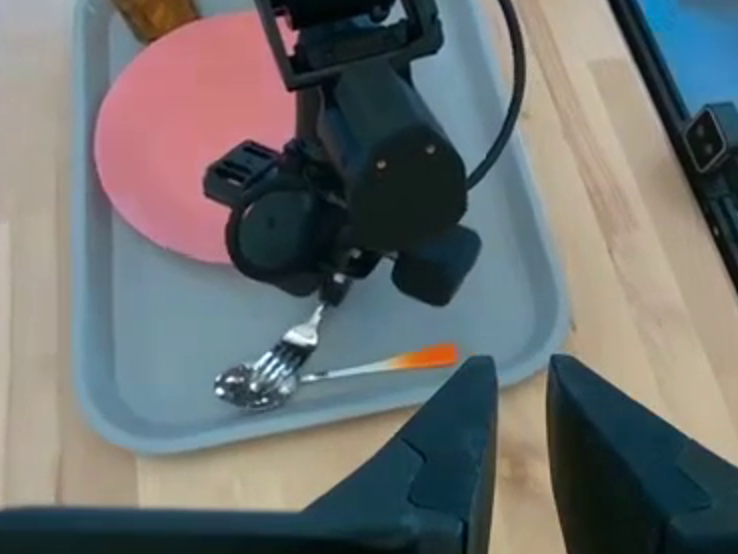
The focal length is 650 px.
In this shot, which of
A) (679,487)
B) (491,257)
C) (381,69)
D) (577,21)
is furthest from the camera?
(577,21)

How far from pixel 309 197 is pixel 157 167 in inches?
8.08

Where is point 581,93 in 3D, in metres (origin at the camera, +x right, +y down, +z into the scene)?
(0.200, -0.173, 0.586)

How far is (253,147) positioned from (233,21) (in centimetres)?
20.7

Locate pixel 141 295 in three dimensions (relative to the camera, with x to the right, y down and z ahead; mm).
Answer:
(-168, 13, 512)

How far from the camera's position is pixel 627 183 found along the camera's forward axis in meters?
0.547

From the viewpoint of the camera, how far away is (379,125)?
0.300m

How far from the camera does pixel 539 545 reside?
434 mm

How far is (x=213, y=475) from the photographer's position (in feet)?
1.513

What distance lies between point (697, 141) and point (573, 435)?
533 millimetres

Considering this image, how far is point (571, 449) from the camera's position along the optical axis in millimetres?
85

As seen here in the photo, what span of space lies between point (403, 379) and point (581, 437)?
1.327 feet

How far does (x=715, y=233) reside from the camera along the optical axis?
52.6cm

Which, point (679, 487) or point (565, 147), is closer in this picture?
point (679, 487)

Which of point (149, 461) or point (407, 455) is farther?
point (149, 461)

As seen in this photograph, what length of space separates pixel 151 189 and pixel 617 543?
51.0cm

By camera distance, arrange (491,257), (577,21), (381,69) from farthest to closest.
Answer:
(577,21), (491,257), (381,69)

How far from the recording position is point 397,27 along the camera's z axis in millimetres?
328

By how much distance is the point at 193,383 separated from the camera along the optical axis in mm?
485

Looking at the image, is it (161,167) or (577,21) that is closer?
(161,167)

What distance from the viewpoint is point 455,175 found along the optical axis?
1.027ft

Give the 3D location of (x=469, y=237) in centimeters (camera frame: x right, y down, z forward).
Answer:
(6.6, -2.6, 41.9)

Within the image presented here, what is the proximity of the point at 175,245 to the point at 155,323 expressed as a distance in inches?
2.35
